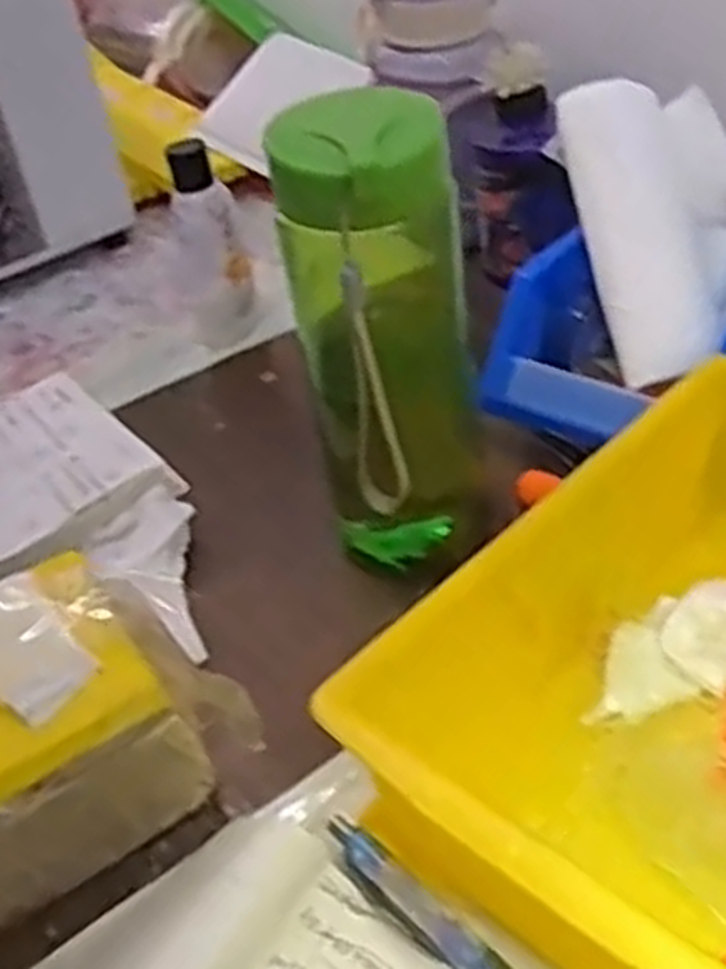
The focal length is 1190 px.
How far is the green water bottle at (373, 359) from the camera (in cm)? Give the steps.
Endpoints: (348, 90), (420, 571)
True size ~ 19.2 cm
Apparent size = sqrt((420 - 348)**2 + (571 - 90)**2) = 486 px
Depth = focal length * true size / apparent size = 1190 * 19.2 / 486 = 47.0 cm
